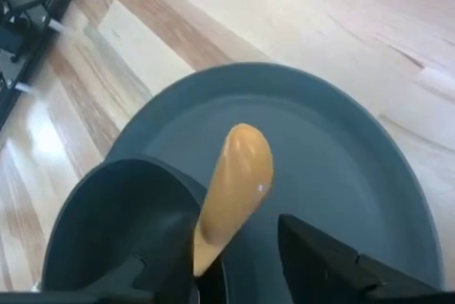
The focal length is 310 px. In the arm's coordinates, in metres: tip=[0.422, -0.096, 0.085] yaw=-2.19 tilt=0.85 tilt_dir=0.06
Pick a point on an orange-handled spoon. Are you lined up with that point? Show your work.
Orange-handled spoon: at (235, 180)
Spot straight below the gripper: (236, 226)
Offset right in the image ≈ 0.018 m
Offset up in the image ≈ 0.008 m
Image right, in the arm's axes = (cos(yaw), sin(yaw)) = (cos(-2.19), sin(-2.19)) = (-0.580, -0.814)
Image up, in the arm's axes = (-sin(yaw), cos(yaw)) = (0.814, -0.580)
Move = offset right * image right + offset up * image up = 0.018 * (-0.580, -0.814) + 0.008 * (0.814, -0.580) = (-0.004, -0.019) m
Goal = tip + move = (0.422, -0.096) + (-0.004, -0.019) = (0.418, -0.115) m
Length of the move = sqrt((-0.004)^2 + (-0.019)^2) = 0.019 m
Lined up (within 0.02 m)? 0.019 < 0.02, so yes
